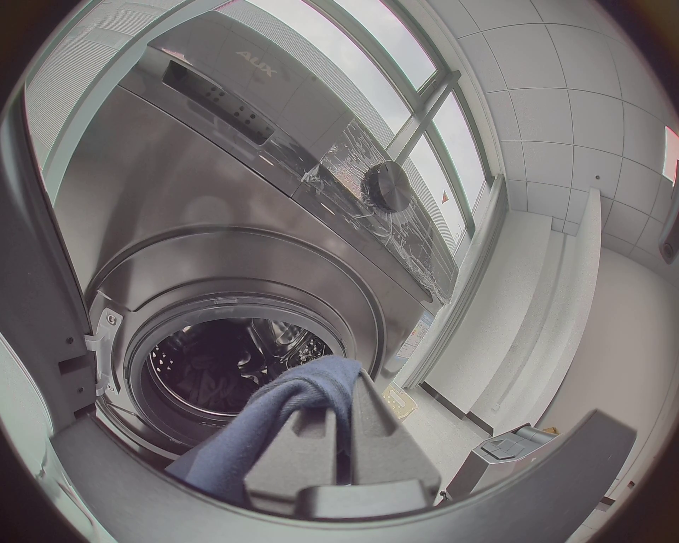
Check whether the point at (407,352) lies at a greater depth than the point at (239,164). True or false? True.
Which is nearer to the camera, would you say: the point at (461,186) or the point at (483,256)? The point at (461,186) is the nearer one.
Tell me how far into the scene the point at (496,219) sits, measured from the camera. The camera is 182 centimetres from the point at (496,219).
